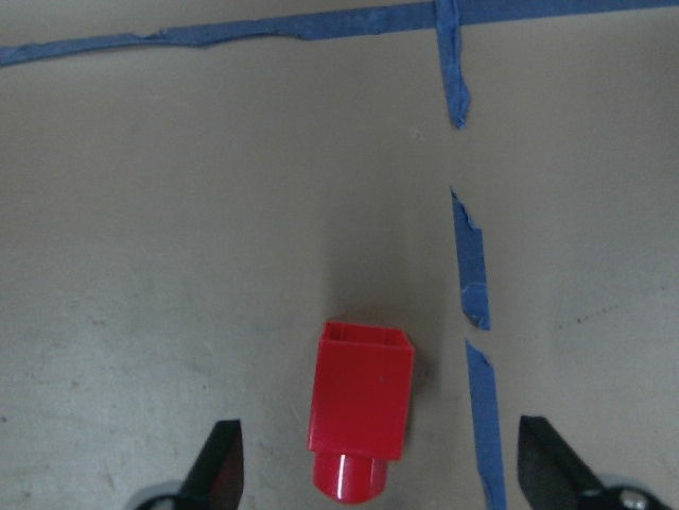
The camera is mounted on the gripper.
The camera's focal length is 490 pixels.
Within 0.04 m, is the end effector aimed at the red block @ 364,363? yes
